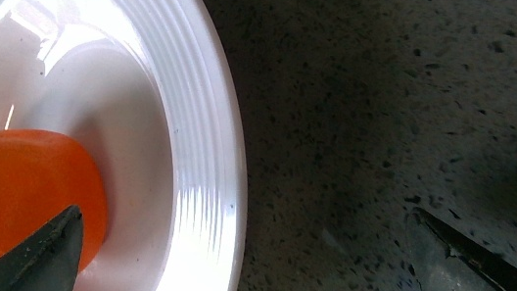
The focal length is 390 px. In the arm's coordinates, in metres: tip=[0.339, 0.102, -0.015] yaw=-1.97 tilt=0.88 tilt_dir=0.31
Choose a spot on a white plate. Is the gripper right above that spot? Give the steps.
White plate: pixel (80, 35)
Where the gripper would land: (308, 208)
Error right in the image ~ -0.103 m
Error up in the image ~ 0.075 m
Image right, in the arm's axes = (cos(yaw), sin(yaw)) = (cos(-1.97), sin(-1.97)) = (-0.389, -0.921)
Image up, in the arm's axes = (-sin(yaw), cos(yaw)) = (0.921, -0.389)
Move = error right * image right + error up * image up = -0.103 * (-0.389, -0.921) + 0.075 * (0.921, -0.389) = (0.109, 0.066) m
Target = tip + move = (0.339, 0.102) + (0.109, 0.066) = (0.448, 0.168) m
Length of the move = sqrt(0.109**2 + 0.066**2) = 0.127 m
Lined up (within 0.02 m)? 0.127 >= 0.02, so no
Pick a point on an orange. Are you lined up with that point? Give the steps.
Orange: pixel (9, 180)
Where the gripper would land: (308, 208)
Error right in the image ~ -0.093 m
Error up in the image ~ 0.007 m
Image right, in the arm's axes = (cos(yaw), sin(yaw)) = (cos(-1.97), sin(-1.97)) = (-0.389, -0.921)
Image up, in the arm's axes = (-sin(yaw), cos(yaw)) = (0.921, -0.389)
Move = error right * image right + error up * image up = -0.093 * (-0.389, -0.921) + 0.007 * (0.921, -0.389) = (0.043, 0.083) m
Target = tip + move = (0.339, 0.102) + (0.043, 0.083) = (0.382, 0.185) m
Length of the move = sqrt(0.043**2 + 0.083**2) = 0.093 m
Lined up (within 0.02 m)? 0.093 >= 0.02, so no
